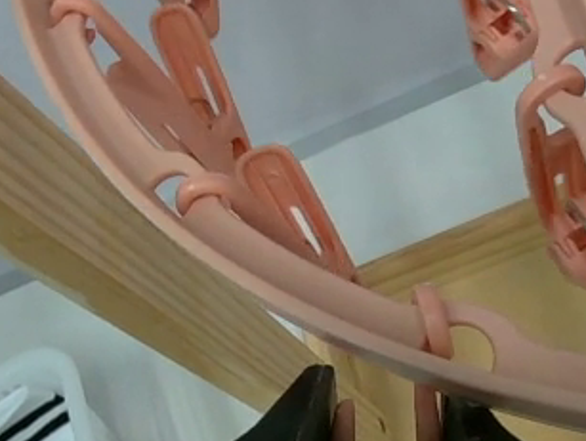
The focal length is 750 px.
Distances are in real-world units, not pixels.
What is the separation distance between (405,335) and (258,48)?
1.687 feet

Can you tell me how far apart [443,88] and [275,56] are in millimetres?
147

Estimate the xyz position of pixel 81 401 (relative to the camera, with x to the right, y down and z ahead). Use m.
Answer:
(-0.140, 0.121, 0.505)

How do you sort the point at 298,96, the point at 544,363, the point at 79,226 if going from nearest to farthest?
the point at 544,363, the point at 79,226, the point at 298,96

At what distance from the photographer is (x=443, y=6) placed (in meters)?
0.595

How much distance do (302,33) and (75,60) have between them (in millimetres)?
478

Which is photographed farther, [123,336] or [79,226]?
[123,336]

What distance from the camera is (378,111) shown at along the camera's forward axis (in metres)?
0.659

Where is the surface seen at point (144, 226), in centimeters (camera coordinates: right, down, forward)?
(-5.0, 0.3, 26.1)

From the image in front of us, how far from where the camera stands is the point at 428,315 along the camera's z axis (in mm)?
107

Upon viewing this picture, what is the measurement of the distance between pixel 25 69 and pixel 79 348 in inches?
9.28

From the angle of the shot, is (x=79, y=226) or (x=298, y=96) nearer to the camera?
(x=79, y=226)

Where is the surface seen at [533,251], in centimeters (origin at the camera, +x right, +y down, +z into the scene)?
(17.5, 2.2, 52.7)

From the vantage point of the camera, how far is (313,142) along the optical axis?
672 mm

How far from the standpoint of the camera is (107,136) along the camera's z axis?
0.412 ft

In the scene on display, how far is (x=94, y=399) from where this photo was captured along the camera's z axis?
62.9 cm

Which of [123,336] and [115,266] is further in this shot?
[123,336]

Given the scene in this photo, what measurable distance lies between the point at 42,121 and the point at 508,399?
172mm

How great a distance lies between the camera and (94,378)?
63.9cm

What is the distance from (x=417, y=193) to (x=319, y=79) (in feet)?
0.418

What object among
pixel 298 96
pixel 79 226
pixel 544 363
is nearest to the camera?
pixel 544 363

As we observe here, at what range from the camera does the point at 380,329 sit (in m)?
0.108

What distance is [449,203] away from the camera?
583 mm
